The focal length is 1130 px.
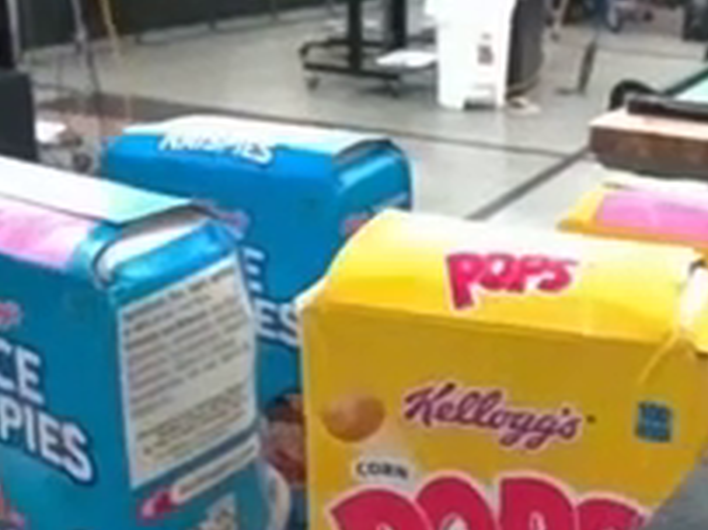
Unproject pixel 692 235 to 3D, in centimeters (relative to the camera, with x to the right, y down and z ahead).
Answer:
(7.4, -0.7, 24.2)

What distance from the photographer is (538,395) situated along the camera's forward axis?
0.197 metres

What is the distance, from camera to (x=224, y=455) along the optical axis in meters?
0.262

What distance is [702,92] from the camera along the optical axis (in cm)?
203.9

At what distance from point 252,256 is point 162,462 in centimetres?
8.0

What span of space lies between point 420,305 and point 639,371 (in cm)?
4.1

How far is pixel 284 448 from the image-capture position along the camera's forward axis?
33.0 cm

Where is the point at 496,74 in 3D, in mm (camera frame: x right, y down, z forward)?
(699, -913, 5499)

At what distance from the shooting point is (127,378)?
23.7cm

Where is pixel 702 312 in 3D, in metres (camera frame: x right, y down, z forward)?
(0.060, 0.008, 0.189)

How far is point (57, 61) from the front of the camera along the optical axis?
5.148m

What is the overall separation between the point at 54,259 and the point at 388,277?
6.9 centimetres

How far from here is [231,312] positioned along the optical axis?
0.254 metres

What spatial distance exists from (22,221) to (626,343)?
125 millimetres

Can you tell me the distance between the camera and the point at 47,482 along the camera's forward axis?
0.258 metres

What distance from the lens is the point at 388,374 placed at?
208mm
